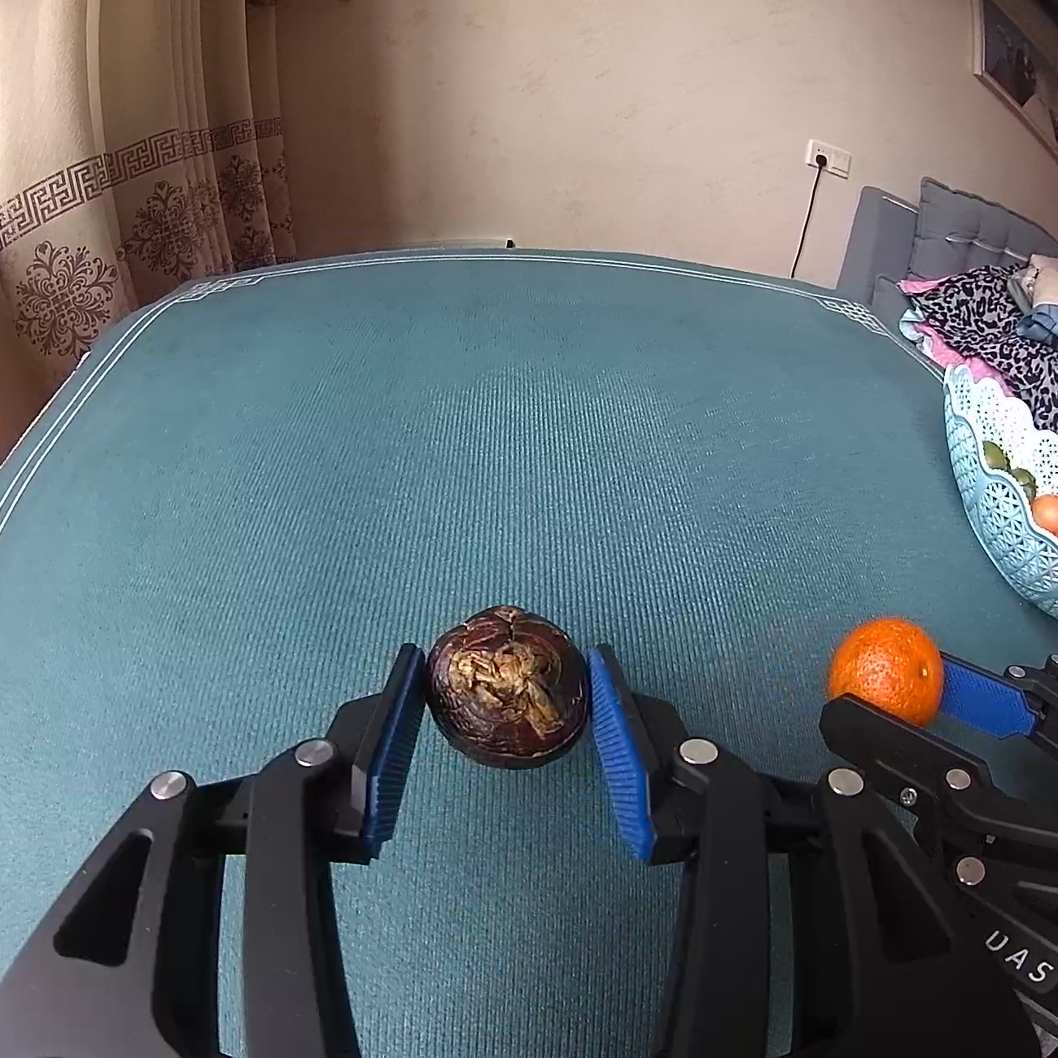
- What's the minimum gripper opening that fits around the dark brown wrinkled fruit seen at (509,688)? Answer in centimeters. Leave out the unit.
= 3.5
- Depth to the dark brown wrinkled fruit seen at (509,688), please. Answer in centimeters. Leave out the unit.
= 10.2
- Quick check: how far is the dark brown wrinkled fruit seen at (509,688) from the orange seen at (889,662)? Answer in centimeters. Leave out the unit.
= 9.9
